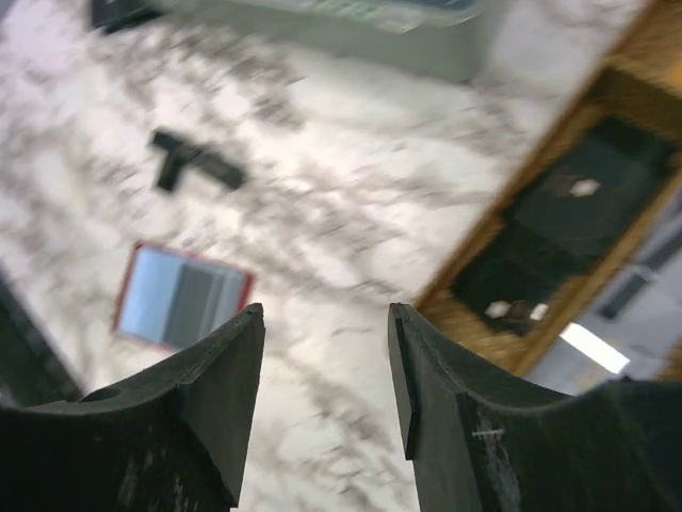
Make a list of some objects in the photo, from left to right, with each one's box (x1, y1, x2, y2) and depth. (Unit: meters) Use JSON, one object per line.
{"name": "gray plastic bin", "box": [150, 0, 510, 82], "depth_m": 0.289}
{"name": "black T-shaped tool", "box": [151, 130, 245, 192], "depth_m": 0.429}
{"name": "wooden tray", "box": [415, 0, 682, 375], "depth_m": 0.273}

